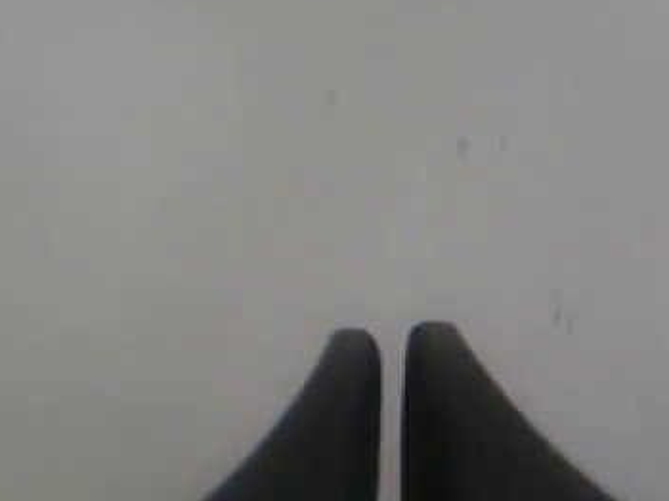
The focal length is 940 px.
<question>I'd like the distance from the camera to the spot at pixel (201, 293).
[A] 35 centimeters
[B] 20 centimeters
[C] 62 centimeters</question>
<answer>[C]</answer>
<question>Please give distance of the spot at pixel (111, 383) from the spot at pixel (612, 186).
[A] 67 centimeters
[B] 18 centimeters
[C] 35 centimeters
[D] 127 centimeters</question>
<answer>[C]</answer>
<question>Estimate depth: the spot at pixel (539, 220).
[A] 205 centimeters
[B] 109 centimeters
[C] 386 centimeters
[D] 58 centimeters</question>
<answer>[D]</answer>
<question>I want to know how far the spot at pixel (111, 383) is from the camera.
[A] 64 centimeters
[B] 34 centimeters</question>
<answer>[A]</answer>
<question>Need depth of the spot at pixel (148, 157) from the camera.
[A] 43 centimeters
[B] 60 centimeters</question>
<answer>[B]</answer>
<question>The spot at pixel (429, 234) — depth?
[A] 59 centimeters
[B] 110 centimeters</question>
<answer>[A]</answer>
